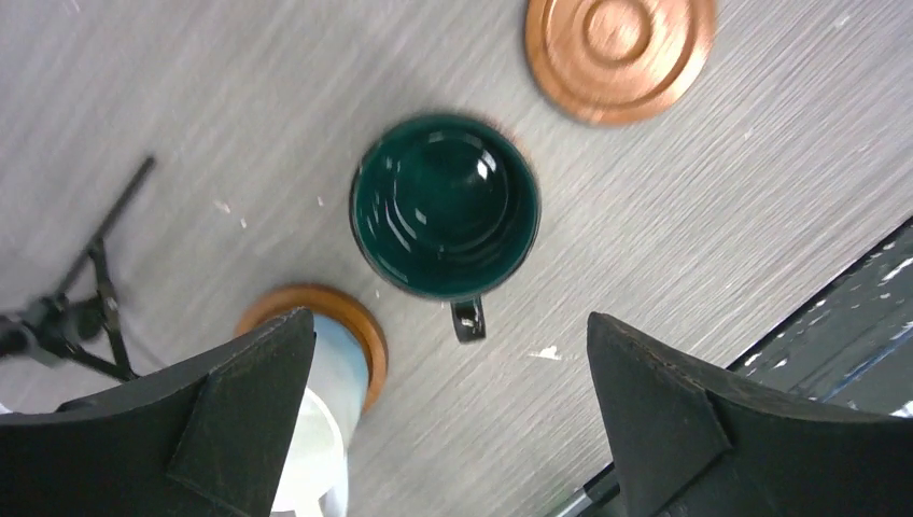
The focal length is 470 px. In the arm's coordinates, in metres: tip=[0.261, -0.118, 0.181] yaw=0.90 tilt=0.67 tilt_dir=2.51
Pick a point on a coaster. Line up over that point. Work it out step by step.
Coaster: at (616, 51)
Going straight down, the gripper lands at: (461, 239)
Gap right in the image ≈ 0.092 m
Gap up in the image ≈ 0.113 m
Image right, in the arm's axes = (cos(yaw), sin(yaw)) = (cos(0.90), sin(0.90)) = (0.622, 0.783)
Image up, in the arm's axes = (-sin(yaw), cos(yaw)) = (-0.783, 0.622)
Move = gap right · image right + gap up · image up = 0.092 · (0.622, 0.783) + 0.113 · (-0.783, 0.622) = (-0.031, 0.142) m
Goal = tip + move = (0.261, -0.118) + (-0.031, 0.142) = (0.230, 0.024) m
Distance to move = √((-0.031)² + 0.142²) = 0.145 m
Lined up before moving (within 0.02 m)? 0.145 ≥ 0.02, so no
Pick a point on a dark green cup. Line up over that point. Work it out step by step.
Dark green cup: at (445, 193)
Going straight down, the gripper lands at: (461, 239)
Gap right in the image ≈ -0.010 m
Gap up in the image ≈ 0.029 m
Image right, in the arm's axes = (cos(yaw), sin(yaw)) = (cos(0.90), sin(0.90)) = (0.622, 0.783)
Image up, in the arm's axes = (-sin(yaw), cos(yaw)) = (-0.783, 0.622)
Move = gap right · image right + gap up · image up = -0.010 · (0.622, 0.783) + 0.029 · (-0.783, 0.622) = (-0.029, 0.010) m
Goal = tip + move = (0.261, -0.118) + (-0.029, 0.010) = (0.232, -0.108) m
Distance to move = √((-0.029)² + 0.010²) = 0.031 m
Lined up before moving (within 0.02 m)? 0.031 ≥ 0.02, so no
